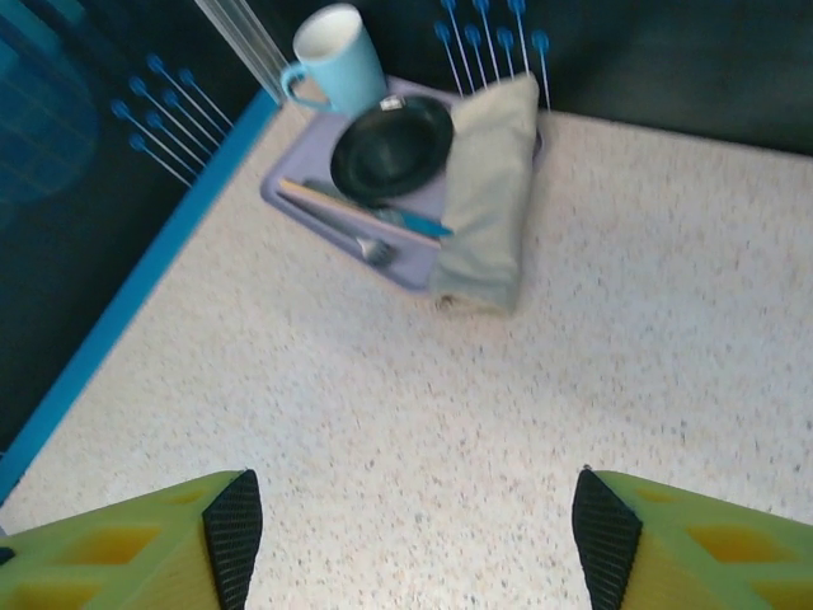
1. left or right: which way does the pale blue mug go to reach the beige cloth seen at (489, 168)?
Right.
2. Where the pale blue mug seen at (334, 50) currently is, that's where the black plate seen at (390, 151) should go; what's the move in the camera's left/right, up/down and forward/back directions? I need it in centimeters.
6.5 centimetres to the left, 11.7 centimetres up, 0.4 centimetres back.
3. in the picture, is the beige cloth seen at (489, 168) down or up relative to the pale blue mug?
Down.
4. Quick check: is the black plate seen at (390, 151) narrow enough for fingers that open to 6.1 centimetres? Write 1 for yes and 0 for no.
0
